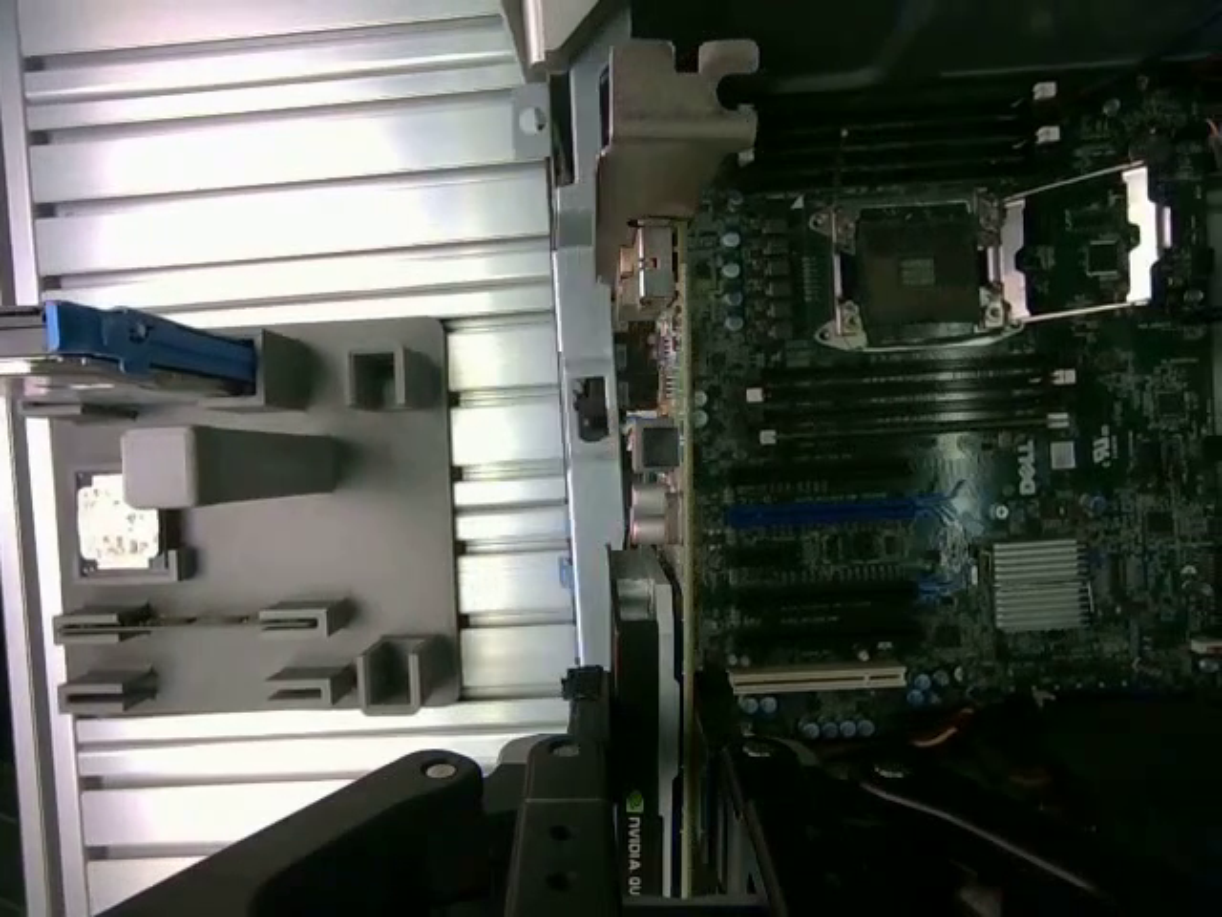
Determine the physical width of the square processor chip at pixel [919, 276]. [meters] 0.058 m
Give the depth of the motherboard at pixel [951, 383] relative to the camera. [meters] 0.370 m
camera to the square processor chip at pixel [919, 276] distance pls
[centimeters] 36.9 cm
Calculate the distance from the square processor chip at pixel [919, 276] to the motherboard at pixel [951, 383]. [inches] 2.2 in
